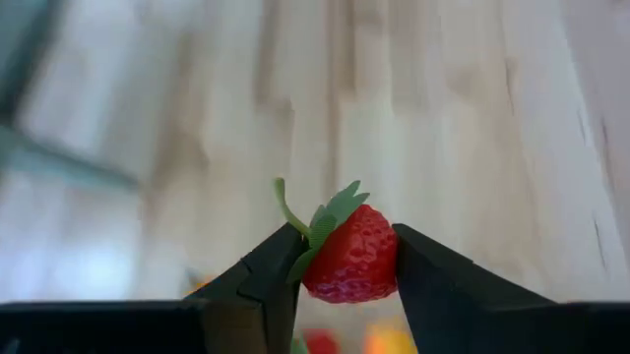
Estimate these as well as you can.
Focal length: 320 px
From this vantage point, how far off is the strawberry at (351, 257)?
about 9.2 centimeters
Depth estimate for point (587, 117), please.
about 22.2 centimeters
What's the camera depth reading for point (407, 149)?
about 24.7 centimeters
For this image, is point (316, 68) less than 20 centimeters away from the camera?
no
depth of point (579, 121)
about 22.2 centimeters
